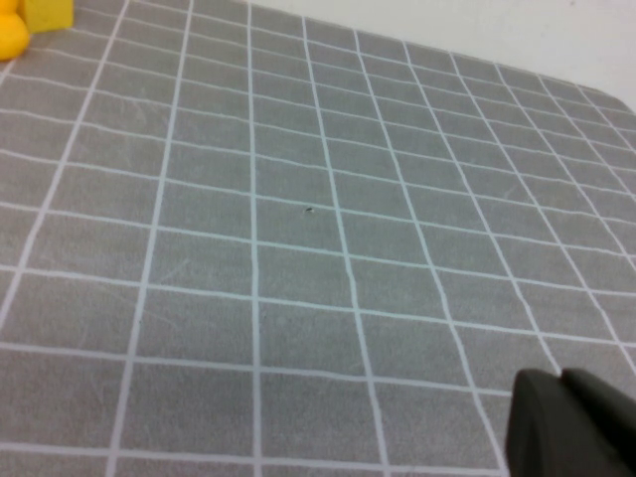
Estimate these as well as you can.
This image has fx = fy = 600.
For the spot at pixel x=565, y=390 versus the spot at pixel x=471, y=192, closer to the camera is the spot at pixel x=565, y=390.
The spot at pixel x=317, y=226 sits 37.1 centimetres from the camera.
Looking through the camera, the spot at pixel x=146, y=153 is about 37.1 centimetres away.
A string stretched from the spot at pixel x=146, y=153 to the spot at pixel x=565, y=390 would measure 31.5 centimetres.
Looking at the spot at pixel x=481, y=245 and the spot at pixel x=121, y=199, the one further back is the spot at pixel x=481, y=245.
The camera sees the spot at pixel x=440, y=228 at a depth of 41.0 centimetres.
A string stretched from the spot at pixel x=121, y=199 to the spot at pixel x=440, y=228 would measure 20.6 centimetres.
